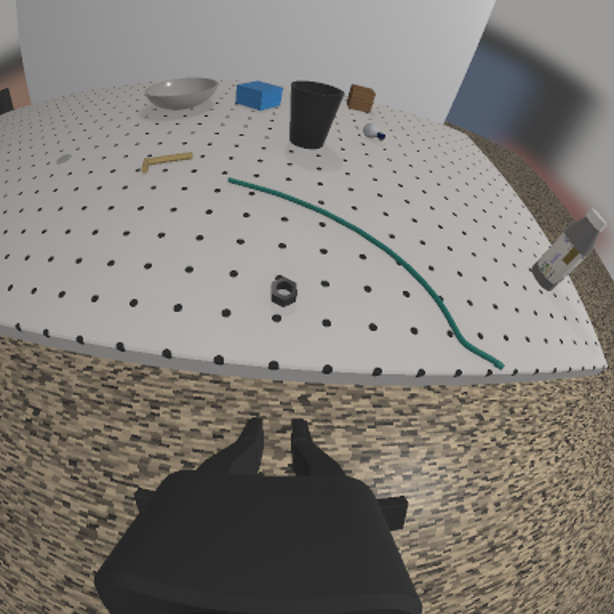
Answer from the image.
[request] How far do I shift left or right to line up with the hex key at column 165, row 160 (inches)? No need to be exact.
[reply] Maybe 6 inches left.
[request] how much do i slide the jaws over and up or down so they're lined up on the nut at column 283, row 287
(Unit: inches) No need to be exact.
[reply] Roughly 0 inches right and 3 inches up.
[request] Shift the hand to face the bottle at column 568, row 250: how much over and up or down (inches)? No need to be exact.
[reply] About 14 inches right and 6 inches up.
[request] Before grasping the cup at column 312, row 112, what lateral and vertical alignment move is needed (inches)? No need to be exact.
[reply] 1 inch right and 13 inches up.
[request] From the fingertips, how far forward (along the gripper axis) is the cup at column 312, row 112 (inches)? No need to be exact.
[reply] 7 inches from the fingertips.
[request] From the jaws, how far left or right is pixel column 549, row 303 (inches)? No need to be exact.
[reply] From here, 14 inches right.
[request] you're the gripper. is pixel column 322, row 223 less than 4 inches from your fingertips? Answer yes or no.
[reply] No
